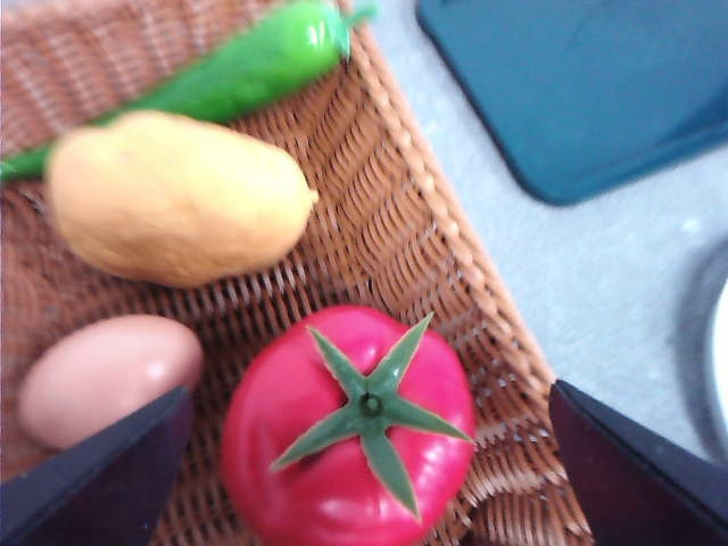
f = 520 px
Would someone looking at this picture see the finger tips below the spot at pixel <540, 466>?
no
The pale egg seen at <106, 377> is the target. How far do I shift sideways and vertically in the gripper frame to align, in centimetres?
left 9.1 / down 2.4
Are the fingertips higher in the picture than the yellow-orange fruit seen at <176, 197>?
no
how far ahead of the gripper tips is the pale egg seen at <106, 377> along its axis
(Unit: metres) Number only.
0.048
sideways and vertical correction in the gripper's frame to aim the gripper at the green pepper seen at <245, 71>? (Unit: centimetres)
left 5.5 / up 7.4
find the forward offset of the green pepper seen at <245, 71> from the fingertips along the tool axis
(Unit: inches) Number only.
5.2
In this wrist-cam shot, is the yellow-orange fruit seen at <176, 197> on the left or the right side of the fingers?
left
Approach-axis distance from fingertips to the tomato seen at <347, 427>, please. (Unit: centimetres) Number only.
1.6
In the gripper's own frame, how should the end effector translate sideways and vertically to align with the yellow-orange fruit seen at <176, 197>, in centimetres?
left 7.0 / up 3.2
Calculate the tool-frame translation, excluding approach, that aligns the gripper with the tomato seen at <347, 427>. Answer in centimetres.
left 0.8 / down 2.0
